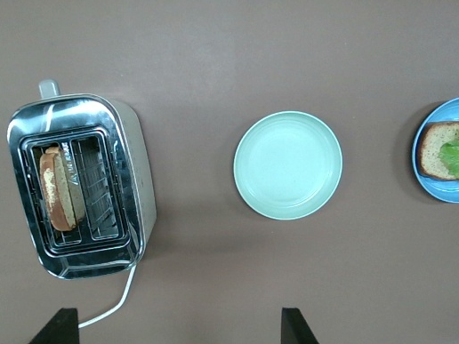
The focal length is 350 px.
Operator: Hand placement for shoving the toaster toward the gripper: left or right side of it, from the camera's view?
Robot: left
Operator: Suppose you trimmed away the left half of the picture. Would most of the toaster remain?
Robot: no
